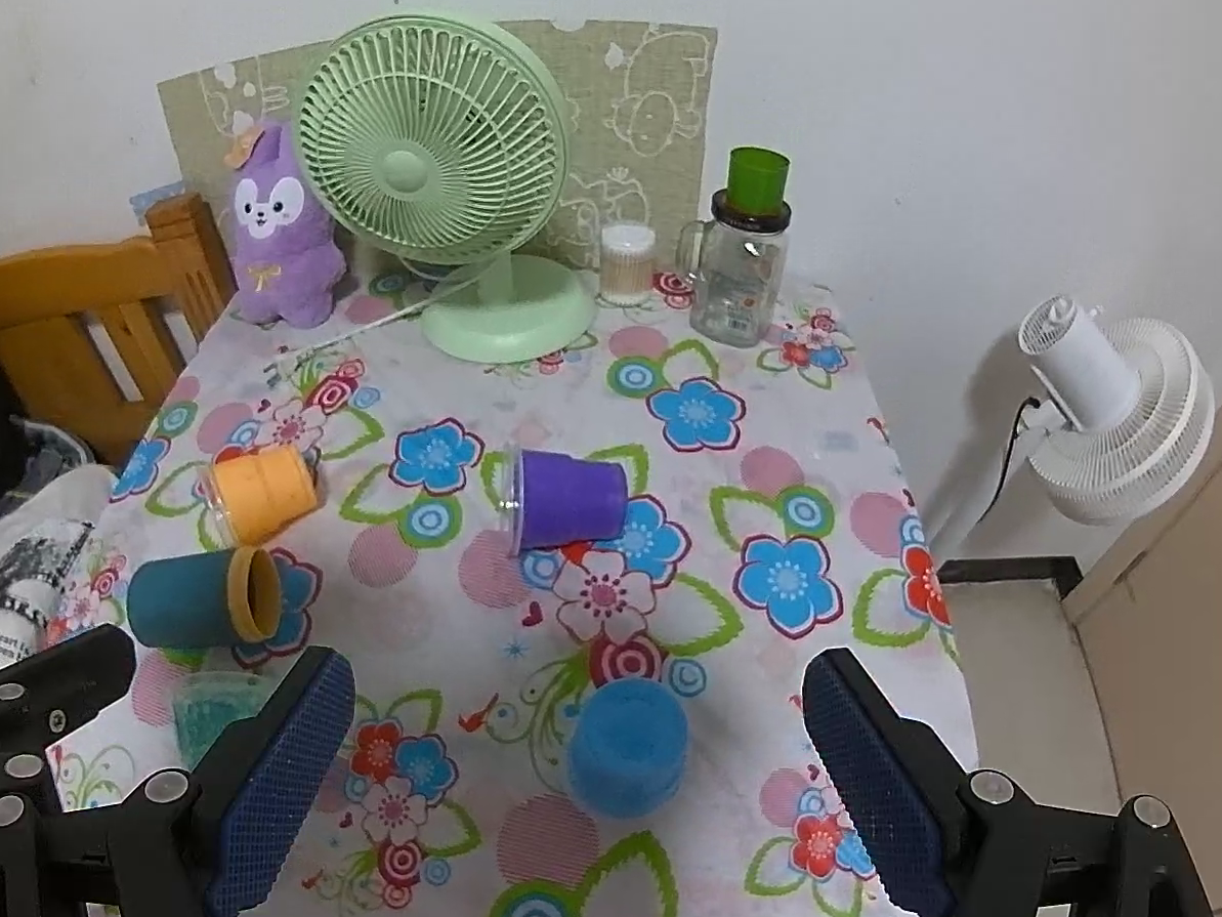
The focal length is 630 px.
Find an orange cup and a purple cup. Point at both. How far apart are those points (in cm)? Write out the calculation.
Orange cup: pixel (265, 489), depth ≈ 41.9 cm
Purple cup: pixel (567, 496), depth ≈ 40.6 cm
Gap across the image ≈ 22.0 cm
Depth gap = 41.9 − 40.6 = 1.3 cm
Distance = √(gap across the image² + depth gap²) = √(22.0² + 1.3²) = 22.0 cm
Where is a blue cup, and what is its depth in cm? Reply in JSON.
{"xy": [626, 745], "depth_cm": 28.1}
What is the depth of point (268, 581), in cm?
41.5
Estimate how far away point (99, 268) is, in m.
0.615
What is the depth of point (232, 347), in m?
0.613
